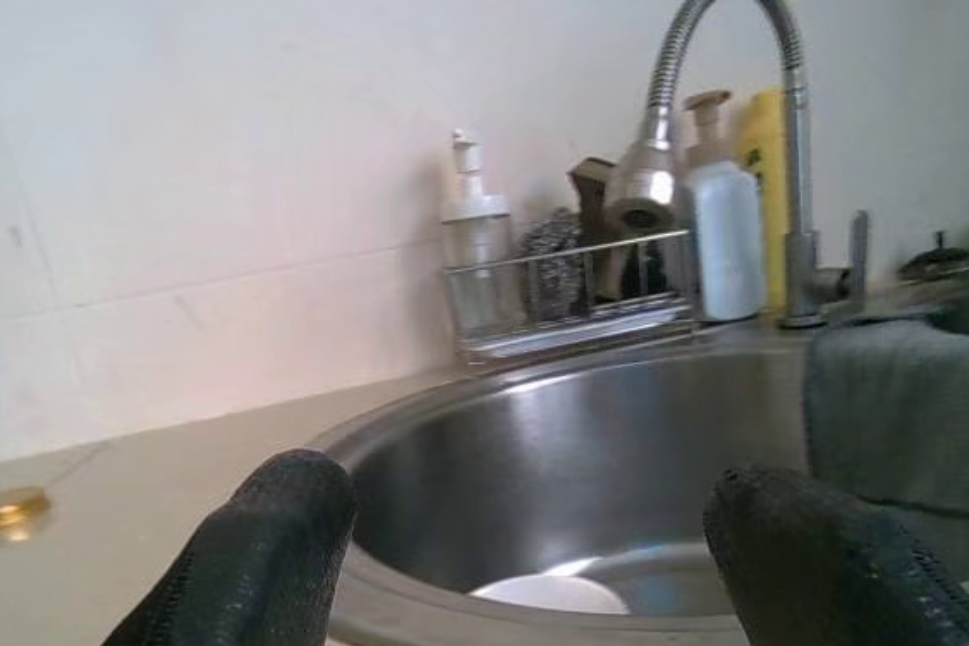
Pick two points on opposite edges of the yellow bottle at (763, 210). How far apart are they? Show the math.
True size ≈ 18.7 cm
Edges: (758, 94), (769, 308)
Size in the image = √((769 − 758)² + (308 − 94)²) = 214 px
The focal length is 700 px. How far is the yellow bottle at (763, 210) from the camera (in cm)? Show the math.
Distance from the camera = focal length × true size / size in the image = 700 × 18.7 / 214 = 61.2 cm
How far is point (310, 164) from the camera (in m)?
0.566
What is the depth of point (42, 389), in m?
0.553
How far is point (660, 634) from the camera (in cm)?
16.4
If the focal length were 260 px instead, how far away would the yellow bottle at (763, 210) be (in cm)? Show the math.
Distance from the camera = focal length × true size / size in the image = 260 × 18.7 / 214 = 22.7 cm
